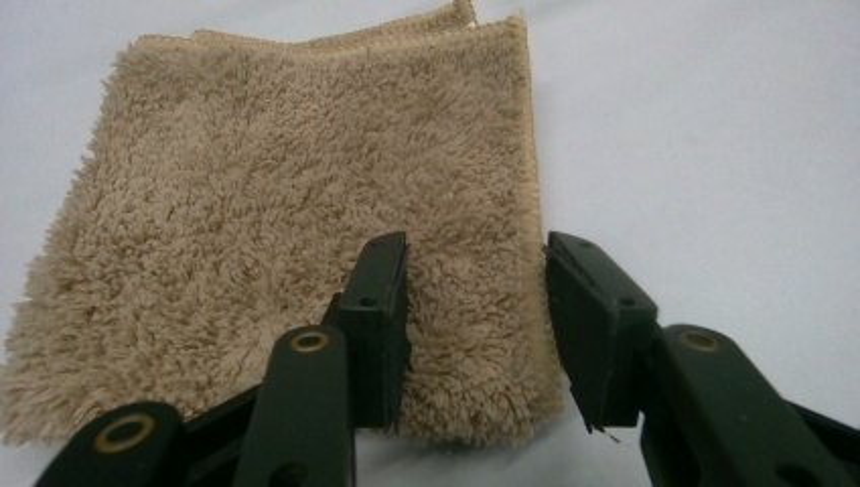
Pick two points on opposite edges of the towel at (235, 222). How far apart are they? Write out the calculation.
Real span ≈ 14.3 cm
Opposite edges: (55, 222), (538, 222)
Span in pixels = 538 − 55 = 483 px
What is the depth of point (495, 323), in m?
0.10
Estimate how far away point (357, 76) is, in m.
0.16
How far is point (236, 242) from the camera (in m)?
0.13
